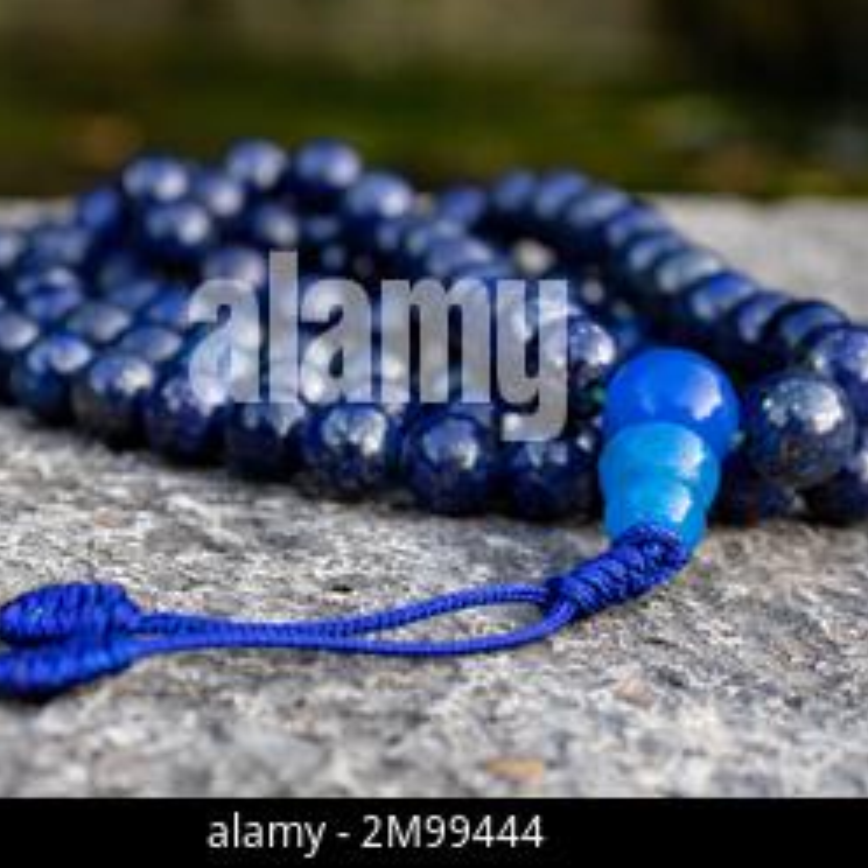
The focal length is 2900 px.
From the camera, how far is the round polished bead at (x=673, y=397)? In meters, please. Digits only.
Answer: 0.250
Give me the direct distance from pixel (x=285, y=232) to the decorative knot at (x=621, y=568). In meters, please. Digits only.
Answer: 0.080
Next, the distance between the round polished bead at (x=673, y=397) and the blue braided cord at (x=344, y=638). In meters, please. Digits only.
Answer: 0.040
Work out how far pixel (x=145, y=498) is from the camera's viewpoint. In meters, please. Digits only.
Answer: 0.264
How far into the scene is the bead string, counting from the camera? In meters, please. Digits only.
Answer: 0.259
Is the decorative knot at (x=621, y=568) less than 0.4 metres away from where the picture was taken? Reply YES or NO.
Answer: YES
